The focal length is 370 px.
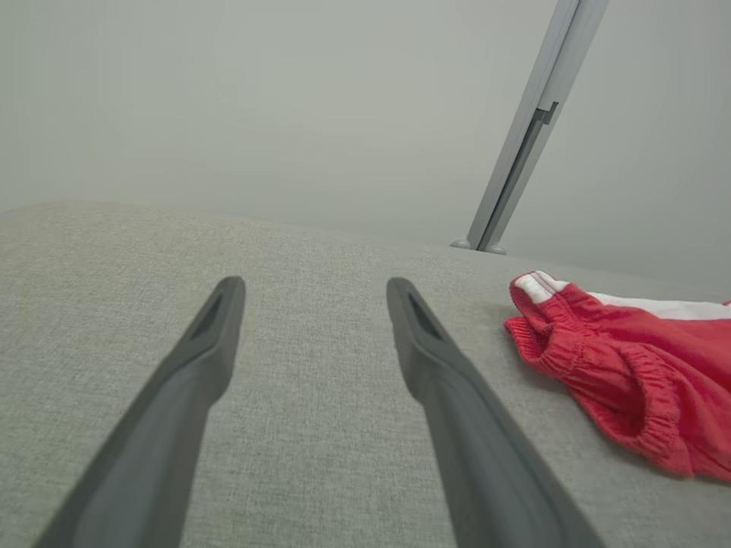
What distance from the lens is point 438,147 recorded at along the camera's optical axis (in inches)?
25.09

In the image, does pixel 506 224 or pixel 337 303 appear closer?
pixel 337 303

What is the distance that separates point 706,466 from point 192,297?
0.320 meters

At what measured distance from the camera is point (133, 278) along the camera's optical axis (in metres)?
0.263

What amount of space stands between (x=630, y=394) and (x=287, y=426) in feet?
0.626

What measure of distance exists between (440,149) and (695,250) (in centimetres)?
54.8

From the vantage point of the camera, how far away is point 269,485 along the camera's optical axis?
0.166 meters

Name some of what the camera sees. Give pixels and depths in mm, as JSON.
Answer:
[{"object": "metal post", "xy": [518, 152], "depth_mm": 662}, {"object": "garment", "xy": [664, 380], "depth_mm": 215}]

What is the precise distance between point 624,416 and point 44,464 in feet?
0.983

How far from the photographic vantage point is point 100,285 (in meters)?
0.250

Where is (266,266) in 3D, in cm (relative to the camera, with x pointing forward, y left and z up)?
(31.0, 8.4, 0.6)

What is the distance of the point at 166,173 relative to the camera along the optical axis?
64.6 centimetres

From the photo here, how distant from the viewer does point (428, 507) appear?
174 mm

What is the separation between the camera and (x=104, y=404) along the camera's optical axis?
7.03 inches

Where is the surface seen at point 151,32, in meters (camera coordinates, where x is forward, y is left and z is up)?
(0.525, 0.328, 0.373)

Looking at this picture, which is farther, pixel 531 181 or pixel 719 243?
pixel 719 243

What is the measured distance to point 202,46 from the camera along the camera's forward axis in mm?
539
